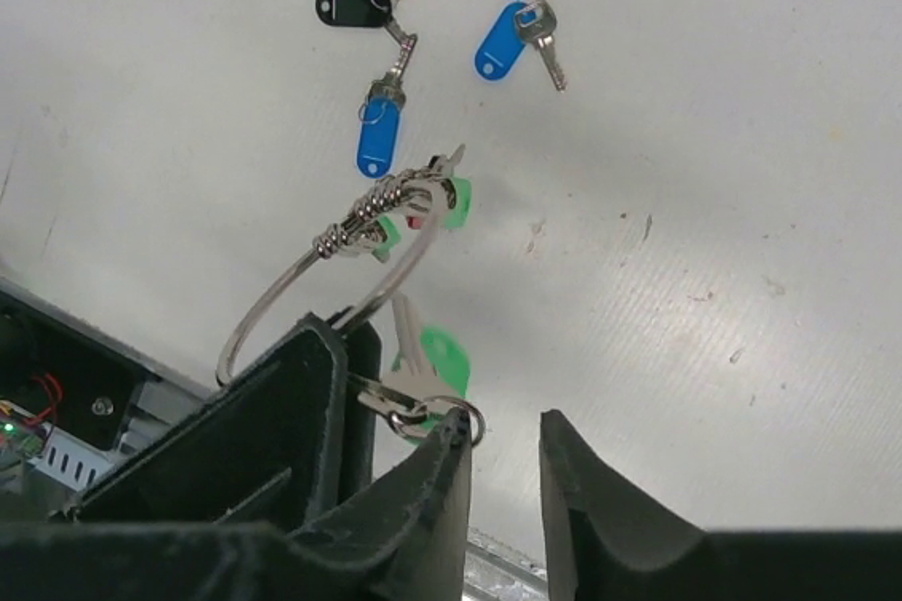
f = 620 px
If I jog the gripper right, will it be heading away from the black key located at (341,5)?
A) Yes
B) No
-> A
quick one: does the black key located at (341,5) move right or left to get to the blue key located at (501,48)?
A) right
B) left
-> A
